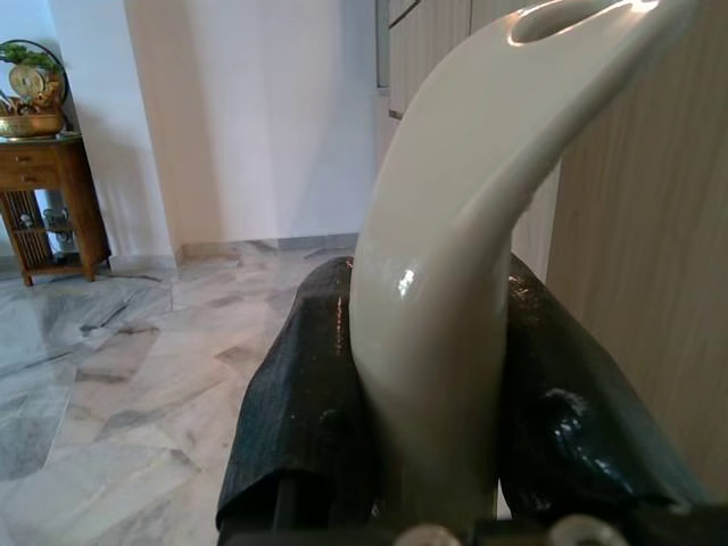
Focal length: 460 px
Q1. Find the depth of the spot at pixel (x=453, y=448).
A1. That's 0.061 meters.

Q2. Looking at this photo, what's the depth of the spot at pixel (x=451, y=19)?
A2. I'd say 0.905 meters.

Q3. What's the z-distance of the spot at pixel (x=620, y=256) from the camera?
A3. Depth: 0.564 meters.

